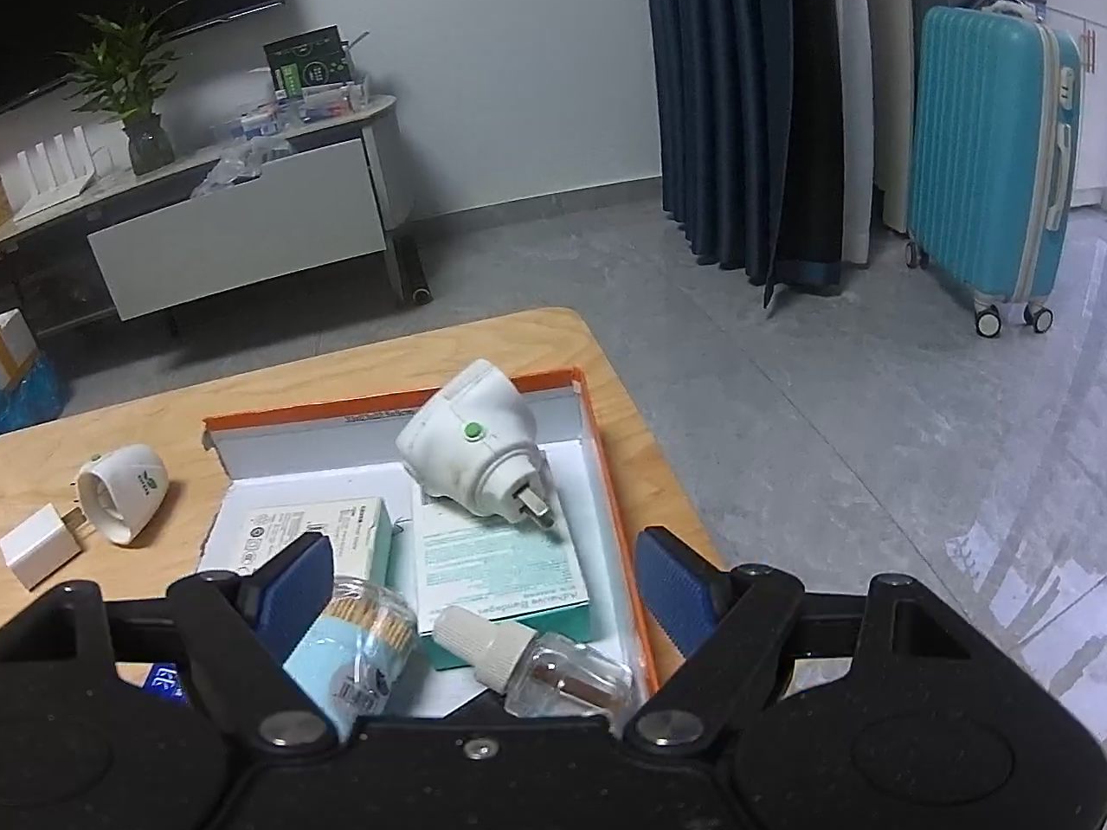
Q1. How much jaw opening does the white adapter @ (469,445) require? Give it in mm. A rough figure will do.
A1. 49

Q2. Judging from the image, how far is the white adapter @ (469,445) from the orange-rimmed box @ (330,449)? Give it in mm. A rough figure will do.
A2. 135

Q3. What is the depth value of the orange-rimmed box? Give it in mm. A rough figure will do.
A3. 373

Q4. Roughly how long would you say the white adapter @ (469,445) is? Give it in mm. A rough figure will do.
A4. 74

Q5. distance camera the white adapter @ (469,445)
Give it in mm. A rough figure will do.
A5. 268

